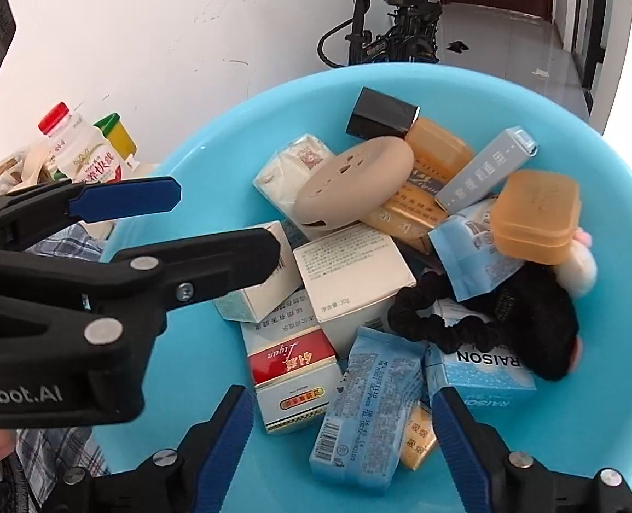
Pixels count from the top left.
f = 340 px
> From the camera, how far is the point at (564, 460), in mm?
84
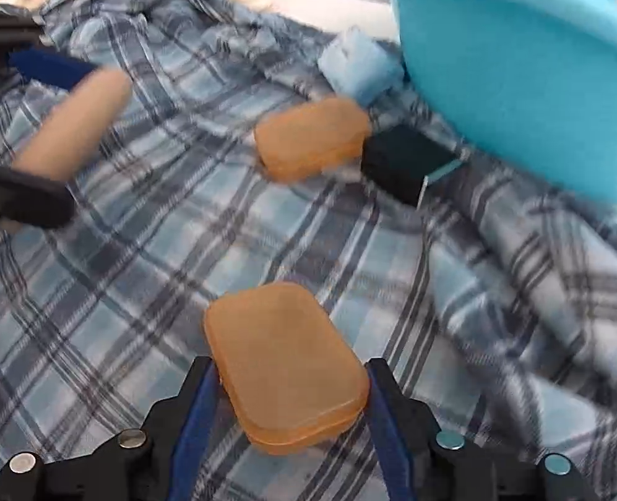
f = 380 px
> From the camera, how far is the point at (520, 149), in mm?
169
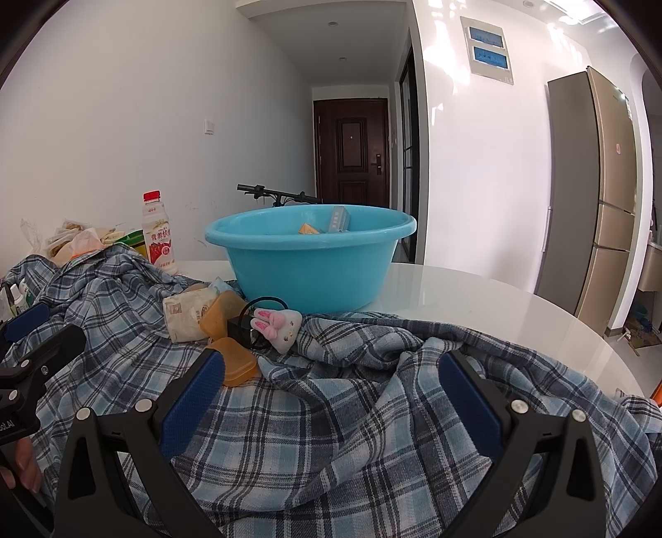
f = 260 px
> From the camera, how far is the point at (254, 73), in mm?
1541
